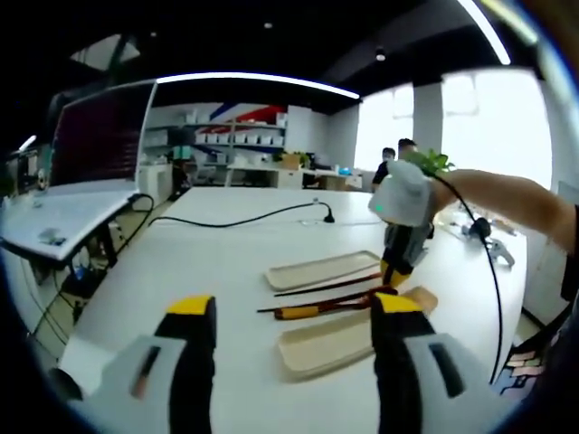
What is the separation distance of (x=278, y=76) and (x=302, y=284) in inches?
144.84

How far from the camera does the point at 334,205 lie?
814mm

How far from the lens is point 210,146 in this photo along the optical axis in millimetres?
4237

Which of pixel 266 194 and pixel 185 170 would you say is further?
pixel 185 170

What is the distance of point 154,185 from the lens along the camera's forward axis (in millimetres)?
2433

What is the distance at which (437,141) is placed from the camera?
6.432 feet

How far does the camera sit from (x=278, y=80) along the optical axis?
116.49 inches

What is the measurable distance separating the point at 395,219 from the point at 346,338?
14.9 cm

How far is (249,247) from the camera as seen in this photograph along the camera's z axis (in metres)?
0.377

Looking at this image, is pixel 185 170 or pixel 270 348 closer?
pixel 270 348

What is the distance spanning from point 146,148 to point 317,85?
14.215 ft

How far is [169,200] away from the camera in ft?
9.942

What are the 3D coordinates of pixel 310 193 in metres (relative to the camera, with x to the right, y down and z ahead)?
(0.090, -0.112, 1.039)

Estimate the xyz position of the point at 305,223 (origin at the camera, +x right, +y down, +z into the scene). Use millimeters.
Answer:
(32, 28, 556)

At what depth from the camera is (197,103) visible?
12.524 feet

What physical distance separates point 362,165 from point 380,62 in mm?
2205

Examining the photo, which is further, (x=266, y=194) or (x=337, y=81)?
(x=337, y=81)

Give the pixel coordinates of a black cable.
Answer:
[244,222]
